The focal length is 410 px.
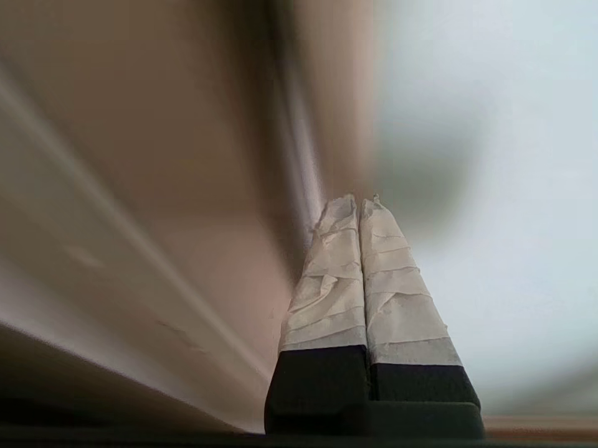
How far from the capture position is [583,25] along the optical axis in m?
0.108

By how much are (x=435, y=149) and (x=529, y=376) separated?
12.89 inches

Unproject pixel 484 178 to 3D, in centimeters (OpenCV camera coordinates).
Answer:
(7.5, -1.8, 16.3)

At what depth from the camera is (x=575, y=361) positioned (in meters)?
0.336

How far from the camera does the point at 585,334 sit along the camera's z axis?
0.290 metres

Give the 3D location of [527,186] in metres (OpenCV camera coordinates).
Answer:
(0.094, -0.016, 0.164)

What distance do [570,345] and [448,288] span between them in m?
0.148

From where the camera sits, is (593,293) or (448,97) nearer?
(448,97)

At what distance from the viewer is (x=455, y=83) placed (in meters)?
0.127

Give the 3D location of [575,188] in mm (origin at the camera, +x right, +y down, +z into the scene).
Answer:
(113, -14, 162)

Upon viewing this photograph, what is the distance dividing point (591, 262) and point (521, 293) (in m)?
0.045

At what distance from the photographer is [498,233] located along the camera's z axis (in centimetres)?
19.4

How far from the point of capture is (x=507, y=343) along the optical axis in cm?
31.5

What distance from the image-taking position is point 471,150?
0.496 ft

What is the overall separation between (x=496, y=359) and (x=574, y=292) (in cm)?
13.0

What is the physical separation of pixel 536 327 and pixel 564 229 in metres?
0.131

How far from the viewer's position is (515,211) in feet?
0.587

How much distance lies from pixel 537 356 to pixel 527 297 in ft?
0.395

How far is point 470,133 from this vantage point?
0.473ft
